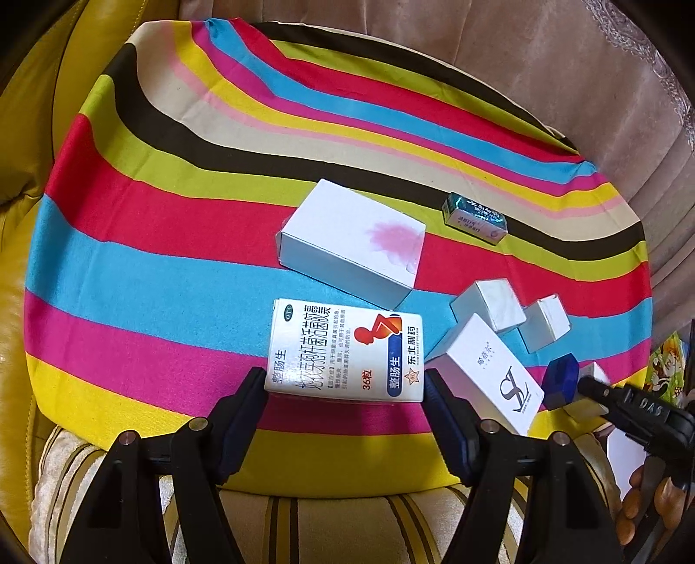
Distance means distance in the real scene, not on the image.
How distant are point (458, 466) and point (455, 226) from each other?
238mm

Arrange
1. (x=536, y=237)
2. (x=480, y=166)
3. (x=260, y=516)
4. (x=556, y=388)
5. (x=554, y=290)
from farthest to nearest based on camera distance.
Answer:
(x=480, y=166)
(x=536, y=237)
(x=554, y=290)
(x=556, y=388)
(x=260, y=516)

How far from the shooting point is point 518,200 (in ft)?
1.176

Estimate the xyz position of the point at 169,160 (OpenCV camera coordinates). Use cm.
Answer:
(-16.8, -13.4, 19.2)

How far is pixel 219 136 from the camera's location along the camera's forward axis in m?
0.237

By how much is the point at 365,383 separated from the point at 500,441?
0.056 meters

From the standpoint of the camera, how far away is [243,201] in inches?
8.14

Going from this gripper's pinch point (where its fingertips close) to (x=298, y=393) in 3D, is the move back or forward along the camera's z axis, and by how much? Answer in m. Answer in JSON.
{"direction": "back", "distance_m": 0.034}

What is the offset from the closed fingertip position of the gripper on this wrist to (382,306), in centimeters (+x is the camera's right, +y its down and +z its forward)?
(2.7, -2.9, 5.0)

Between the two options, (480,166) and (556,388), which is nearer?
(556,388)

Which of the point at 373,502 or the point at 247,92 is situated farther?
the point at 247,92

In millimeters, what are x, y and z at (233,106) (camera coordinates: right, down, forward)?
(-143, -251, 258)

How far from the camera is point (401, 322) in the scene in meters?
0.114

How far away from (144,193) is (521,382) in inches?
12.80

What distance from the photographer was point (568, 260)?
31.3 cm

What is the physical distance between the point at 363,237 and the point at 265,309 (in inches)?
3.03

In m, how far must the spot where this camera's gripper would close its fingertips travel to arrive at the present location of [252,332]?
0.062

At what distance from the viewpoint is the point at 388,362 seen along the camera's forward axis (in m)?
0.106

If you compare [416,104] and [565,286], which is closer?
[565,286]

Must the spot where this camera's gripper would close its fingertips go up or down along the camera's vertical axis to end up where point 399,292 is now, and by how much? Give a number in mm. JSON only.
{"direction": "up", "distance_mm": 39}

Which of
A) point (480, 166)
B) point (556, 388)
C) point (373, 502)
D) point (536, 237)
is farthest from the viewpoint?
point (480, 166)

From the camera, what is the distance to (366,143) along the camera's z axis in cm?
31.3

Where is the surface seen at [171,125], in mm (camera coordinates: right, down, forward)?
(-181, -183, 193)

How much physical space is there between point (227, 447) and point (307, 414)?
0.245 feet

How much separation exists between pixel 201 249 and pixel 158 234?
4.3 centimetres

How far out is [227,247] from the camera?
18.0cm

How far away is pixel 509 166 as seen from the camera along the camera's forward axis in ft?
1.358
